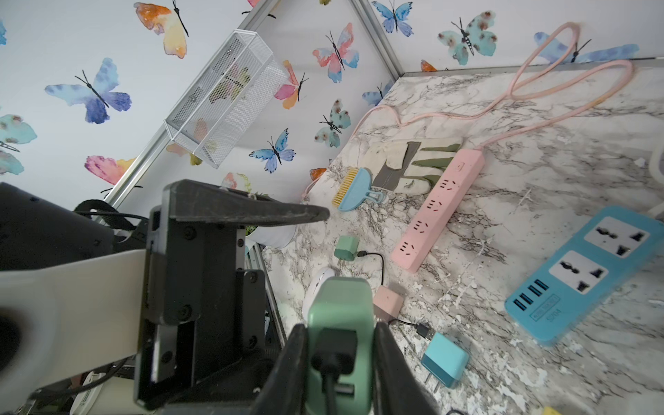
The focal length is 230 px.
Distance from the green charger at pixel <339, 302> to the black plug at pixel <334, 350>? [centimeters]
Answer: 1.5
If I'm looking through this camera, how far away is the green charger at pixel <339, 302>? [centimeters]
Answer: 8.3
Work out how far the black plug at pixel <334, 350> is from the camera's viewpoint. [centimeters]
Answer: 7.2
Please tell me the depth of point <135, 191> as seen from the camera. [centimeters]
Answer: 62.0
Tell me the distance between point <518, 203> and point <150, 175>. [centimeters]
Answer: 81.3
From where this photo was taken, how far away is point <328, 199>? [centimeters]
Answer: 66.6
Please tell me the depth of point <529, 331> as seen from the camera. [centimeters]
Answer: 24.7
